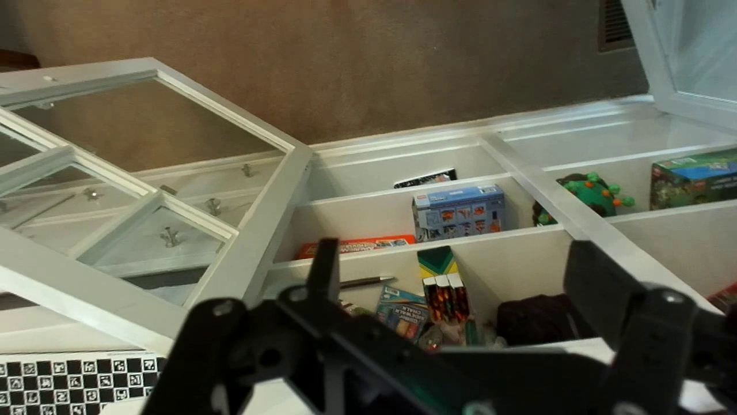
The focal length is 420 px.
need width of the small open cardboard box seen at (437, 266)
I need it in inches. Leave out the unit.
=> 2.4
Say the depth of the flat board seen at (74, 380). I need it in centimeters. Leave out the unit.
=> 56.8
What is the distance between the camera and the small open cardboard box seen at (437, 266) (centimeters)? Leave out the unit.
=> 65.3
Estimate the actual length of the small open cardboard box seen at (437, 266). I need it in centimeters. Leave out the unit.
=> 12.2
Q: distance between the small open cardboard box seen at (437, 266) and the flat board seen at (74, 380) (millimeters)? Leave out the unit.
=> 528
